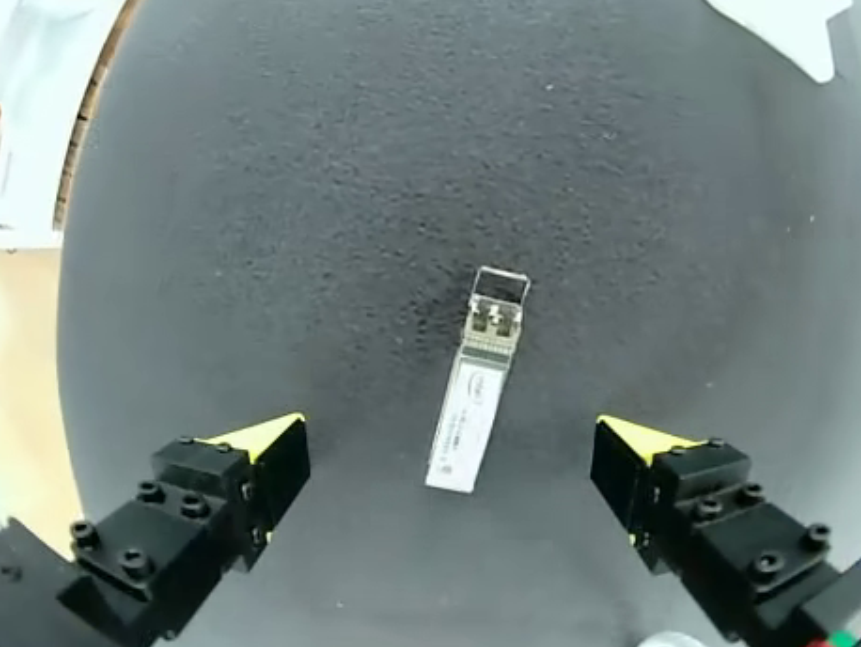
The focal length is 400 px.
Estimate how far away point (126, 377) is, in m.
0.111
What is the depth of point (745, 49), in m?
0.104
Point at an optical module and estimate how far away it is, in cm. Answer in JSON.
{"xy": [478, 384], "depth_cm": 10.3}
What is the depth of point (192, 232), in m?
0.109
